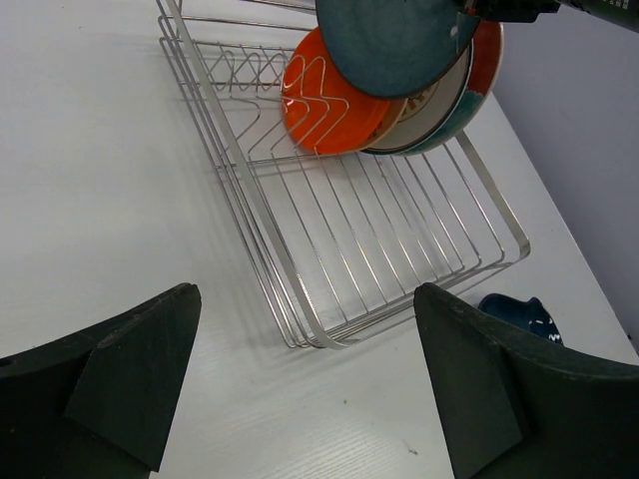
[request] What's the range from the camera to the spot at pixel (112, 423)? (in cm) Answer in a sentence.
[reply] In camera coordinates, the spot at pixel (112, 423) has a depth of 8.8cm.
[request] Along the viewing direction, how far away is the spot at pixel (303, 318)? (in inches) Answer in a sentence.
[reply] The estimated depth of the spot at pixel (303, 318) from the camera is 15.5in.
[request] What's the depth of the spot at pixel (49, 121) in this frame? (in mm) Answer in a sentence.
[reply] Relative to the camera, the spot at pixel (49, 121) sits at a depth of 350mm.
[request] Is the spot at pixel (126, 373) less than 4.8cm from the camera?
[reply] no
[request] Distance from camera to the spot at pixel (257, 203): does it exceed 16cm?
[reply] yes
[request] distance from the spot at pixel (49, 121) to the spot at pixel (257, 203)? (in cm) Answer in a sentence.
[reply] The vector from the spot at pixel (49, 121) to the spot at pixel (257, 203) has a length of 20.5cm.
